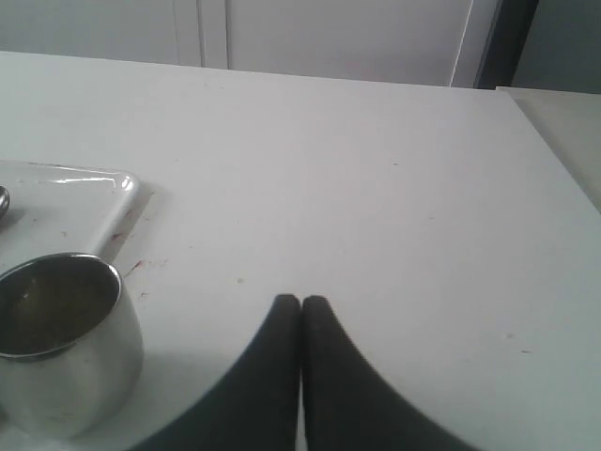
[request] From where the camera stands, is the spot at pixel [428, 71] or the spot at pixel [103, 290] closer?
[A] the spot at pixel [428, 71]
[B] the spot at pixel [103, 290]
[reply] [B]
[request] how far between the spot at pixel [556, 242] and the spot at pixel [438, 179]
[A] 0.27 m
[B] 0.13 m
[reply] [B]
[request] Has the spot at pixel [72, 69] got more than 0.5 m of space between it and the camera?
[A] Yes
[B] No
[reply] [A]
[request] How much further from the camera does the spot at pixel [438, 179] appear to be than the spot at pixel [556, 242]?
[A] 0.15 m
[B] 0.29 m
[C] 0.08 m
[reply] [C]
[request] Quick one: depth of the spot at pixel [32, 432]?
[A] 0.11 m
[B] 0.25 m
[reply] [B]
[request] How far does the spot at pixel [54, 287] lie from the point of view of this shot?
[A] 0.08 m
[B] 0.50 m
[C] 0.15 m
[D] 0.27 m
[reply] [D]
